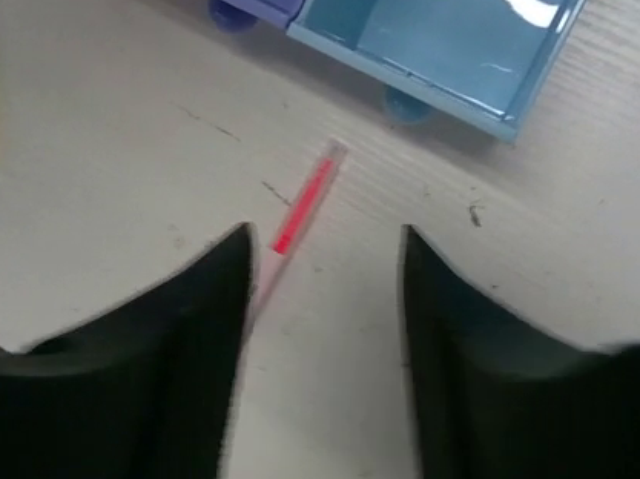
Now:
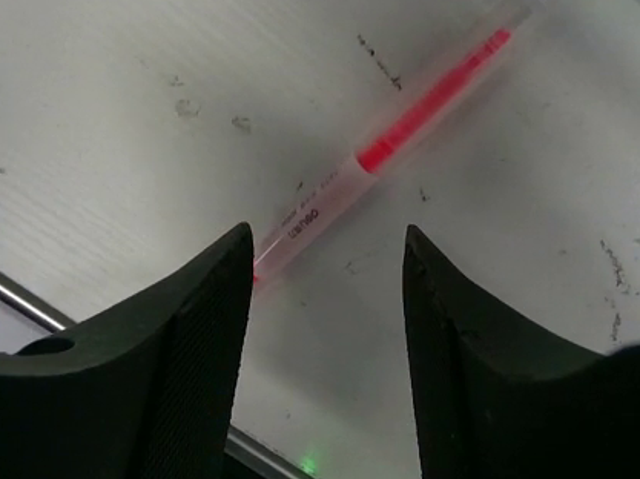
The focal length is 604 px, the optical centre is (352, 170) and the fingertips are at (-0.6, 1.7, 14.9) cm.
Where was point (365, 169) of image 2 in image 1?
[278, 252]
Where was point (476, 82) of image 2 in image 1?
[324, 191]
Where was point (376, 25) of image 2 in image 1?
[270, 174]
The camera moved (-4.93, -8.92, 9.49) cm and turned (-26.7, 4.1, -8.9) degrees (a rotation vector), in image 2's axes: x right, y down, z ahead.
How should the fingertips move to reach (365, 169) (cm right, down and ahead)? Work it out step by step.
In image 1: (278, 252)
Lens distortion: small
With the camera's turn undone = (278, 252) rotated by (26.7, -4.1, 8.9) degrees = (238, -55)
Disparity in y = -55 - 169 = -224 px
Pixels from centre = -55 - 170 = -225 px
Depth = (focal length · move down - pixels from centre · move ahead) / disparity = (604 · (-8.92) - (-225) · 9.49) / (-224) = (-5387.68 - (-2135.25)) / (-224) = -3252.43 / (-224) = 14.5 cm
Right of the camera = (x - centre x) · depth / focal length = (365 - 352) · 14.5 / 604 = 0.3 cm
Down from the camera = (y - centre y) · depth / focal length = (169 - 170) · 14.5 / 604 = 0.0 cm
Offset = (right, down, depth) - fingertips = (0.3, 0.0, 14.5) - (-0.6, 1.7, 14.9) = (0.9, -1.7, -0.4) cm
If I closed now, would that point be between the fingertips? maybe
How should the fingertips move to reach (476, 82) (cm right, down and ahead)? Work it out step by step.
In image 1: (324, 191)
Lens distortion: small
With the camera's turn undone = (324, 191) rotated by (26.7, -4.1, 8.9) degrees = (295, -117)
Disparity in y = -117 - 82 = -199 px
Pixels from centre = -117 - 170 = -287 px
Depth = (focal length · move down - pixels from centre · move ahead) / disparity = (604 · (-8.92) - (-287) · 9.49) / (-199) = (-5387.68 - (-2723.63)) / (-199) = -2664.05 / (-199) = 13.4 cm
Right of the camera = (x - centre x) · depth / focal length = (476 - 352) · 13.4 / 604 = 2.8 cm
Down from the camera = (y - centre y) · depth / focal length = (82 - 170) · 13.4 / 604 = -2.0 cm
Offset = (right, down, depth) - fingertips = (2.8, -2.0, 13.4) - (-0.6, 1.7, 14.9) = (3.4, -3.7, -1.5) cm
If I closed now, would that point be between the fingertips? no
